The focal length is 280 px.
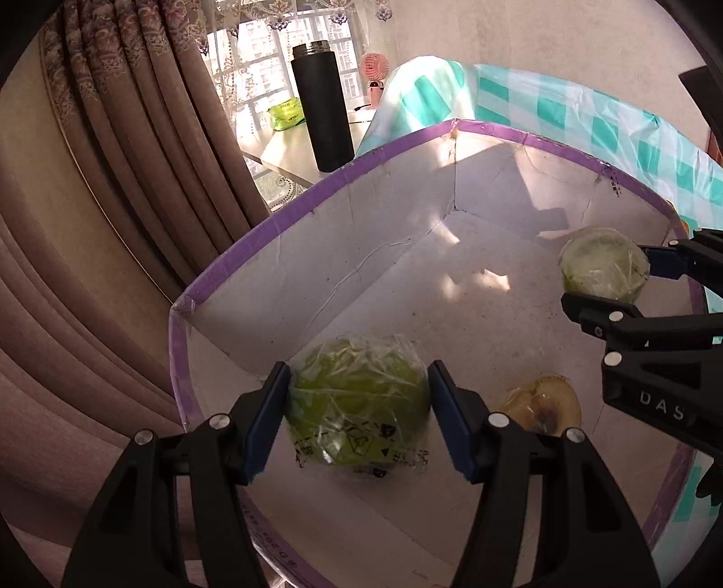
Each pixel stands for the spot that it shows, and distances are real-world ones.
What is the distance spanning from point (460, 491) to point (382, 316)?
0.157 meters

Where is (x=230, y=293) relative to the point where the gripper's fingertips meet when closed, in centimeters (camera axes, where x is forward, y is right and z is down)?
(3.0, -8.1, -3.7)

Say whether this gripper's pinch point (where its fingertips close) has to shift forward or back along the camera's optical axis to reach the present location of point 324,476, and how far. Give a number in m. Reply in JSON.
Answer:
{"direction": "forward", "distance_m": 0.033}

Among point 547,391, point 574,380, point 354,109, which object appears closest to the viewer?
point 547,391

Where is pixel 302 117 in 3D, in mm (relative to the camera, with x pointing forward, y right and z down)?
(707, -178, -544)

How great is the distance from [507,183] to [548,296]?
12.3 centimetres

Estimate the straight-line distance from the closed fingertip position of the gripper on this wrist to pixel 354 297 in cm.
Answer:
13.2

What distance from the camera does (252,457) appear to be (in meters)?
0.063

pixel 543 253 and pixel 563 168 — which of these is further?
pixel 543 253

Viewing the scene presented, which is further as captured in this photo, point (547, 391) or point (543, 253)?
point (543, 253)

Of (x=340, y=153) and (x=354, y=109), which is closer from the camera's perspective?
(x=340, y=153)

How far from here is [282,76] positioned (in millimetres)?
857

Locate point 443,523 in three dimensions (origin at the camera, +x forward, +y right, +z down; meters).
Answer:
(0.130, 0.053, 0.147)

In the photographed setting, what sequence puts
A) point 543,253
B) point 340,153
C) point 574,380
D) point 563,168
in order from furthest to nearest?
1. point 340,153
2. point 543,253
3. point 563,168
4. point 574,380

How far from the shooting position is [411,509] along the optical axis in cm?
14.1

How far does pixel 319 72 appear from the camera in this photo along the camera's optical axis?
0.291 metres

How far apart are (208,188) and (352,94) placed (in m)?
0.857

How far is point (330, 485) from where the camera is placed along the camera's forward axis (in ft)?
0.518

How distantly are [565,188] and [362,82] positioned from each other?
122.5cm

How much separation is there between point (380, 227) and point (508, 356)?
6.15 inches

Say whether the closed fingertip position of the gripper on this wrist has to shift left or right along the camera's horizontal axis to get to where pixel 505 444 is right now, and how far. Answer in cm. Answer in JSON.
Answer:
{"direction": "right", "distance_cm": 3.9}

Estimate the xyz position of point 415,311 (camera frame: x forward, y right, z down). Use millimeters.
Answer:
(240, 48, 12)

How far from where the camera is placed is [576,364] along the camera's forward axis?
0.174 metres

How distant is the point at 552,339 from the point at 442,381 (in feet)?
0.544

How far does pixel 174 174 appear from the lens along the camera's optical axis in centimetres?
47.9

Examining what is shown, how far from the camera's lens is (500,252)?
262 mm

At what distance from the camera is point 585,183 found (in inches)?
7.07
